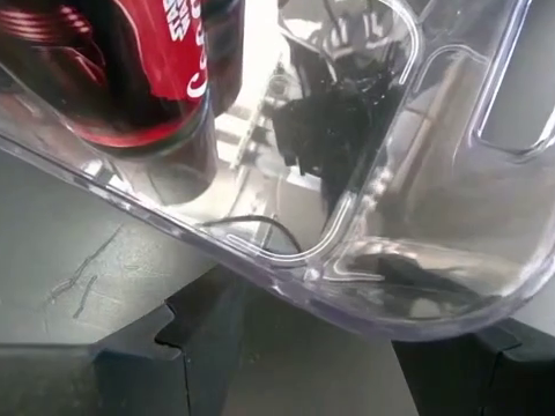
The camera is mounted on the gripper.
A string stretched from the surface at (282, 366) to the surface at (71, 207) would measure 111 millimeters.
Of the surface at (224, 366) and the surface at (251, 384), the one in front from the camera's view is the surface at (224, 366).
Looking at the surface at (142, 279) and the surface at (207, 279), the camera sits closer to the surface at (207, 279).
Straight-line distance, the surface at (207, 279) to the surface at (142, 279): 83 millimeters.
Measured in 3D, the distance from the surface at (9, 261) to the surface at (224, 366) is 120 millimeters.
From the lens, the surface at (71, 207) is about 158 millimeters away.
From where the picture was taken, the surface at (282, 366) is about 151 millimeters away.
